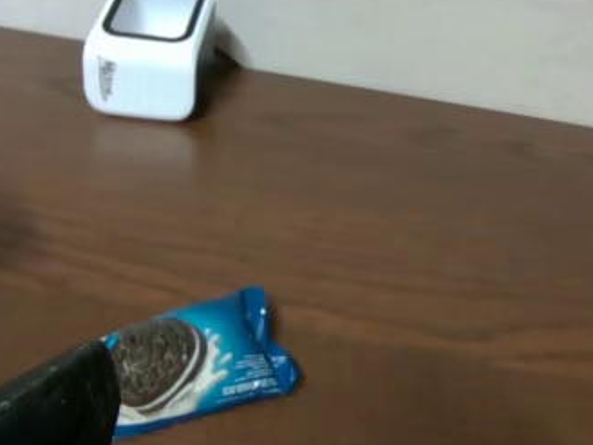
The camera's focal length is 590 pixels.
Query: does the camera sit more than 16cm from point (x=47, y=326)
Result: Yes
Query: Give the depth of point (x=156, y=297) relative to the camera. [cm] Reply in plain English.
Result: The estimated depth of point (x=156, y=297) from the camera is 34.5cm.
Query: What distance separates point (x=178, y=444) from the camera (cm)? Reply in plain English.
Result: From the lens, point (x=178, y=444) is about 27.3cm away.
